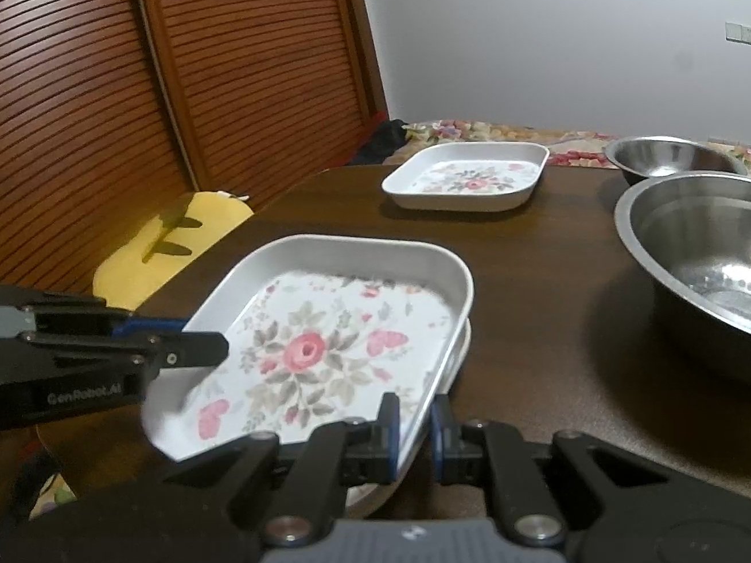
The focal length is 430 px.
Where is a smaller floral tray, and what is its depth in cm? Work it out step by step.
Pixel: (471, 177)
Endpoints: (387, 176), (539, 176)
Span in pixels = 539 - 387 = 152 px
Actual span ≈ 15.3 cm
Distance from the camera = focal length * actual span / span in pixels = 430 * 15.3 / 152 = 43.3 cm
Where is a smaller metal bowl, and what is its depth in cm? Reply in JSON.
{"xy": [641, 159], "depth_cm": 35.0}
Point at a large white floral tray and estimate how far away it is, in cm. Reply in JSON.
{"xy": [328, 322], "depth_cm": 20.4}
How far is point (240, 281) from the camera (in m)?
0.222
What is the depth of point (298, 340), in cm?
20.0
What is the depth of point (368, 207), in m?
0.414
